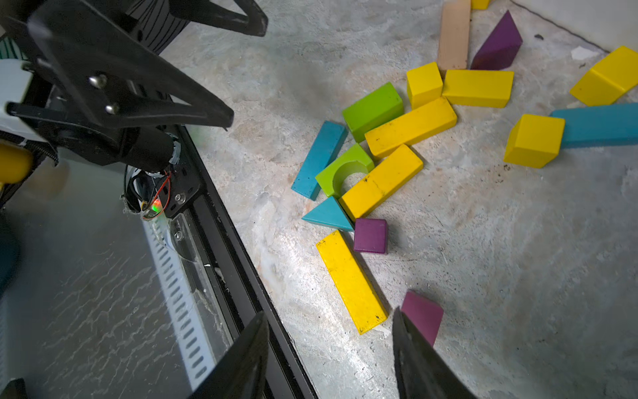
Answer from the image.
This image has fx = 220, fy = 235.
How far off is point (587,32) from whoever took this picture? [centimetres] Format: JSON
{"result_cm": 20.8}

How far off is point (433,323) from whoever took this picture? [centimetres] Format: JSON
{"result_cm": 18.3}

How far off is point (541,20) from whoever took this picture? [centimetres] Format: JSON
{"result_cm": 24.5}

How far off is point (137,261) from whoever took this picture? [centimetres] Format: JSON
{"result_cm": 33.3}

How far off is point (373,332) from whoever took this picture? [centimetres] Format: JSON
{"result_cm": 21.8}

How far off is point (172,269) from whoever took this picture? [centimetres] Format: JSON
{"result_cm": 30.8}

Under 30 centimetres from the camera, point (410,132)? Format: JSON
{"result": true}

